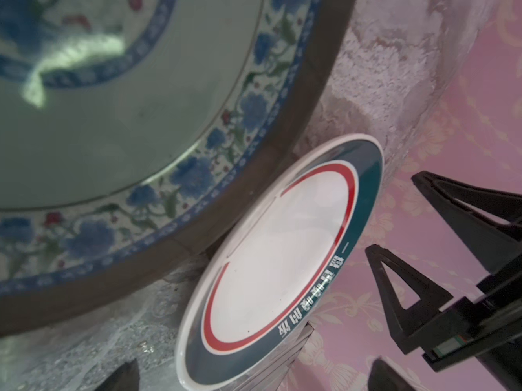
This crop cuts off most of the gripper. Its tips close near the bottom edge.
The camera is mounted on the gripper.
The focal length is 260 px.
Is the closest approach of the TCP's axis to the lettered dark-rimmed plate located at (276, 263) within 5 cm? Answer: Yes
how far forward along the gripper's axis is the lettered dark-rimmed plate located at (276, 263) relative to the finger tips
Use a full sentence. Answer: The fingertips would draw level with the lettered dark-rimmed plate located at (276, 263) after a forward move of 88 mm.
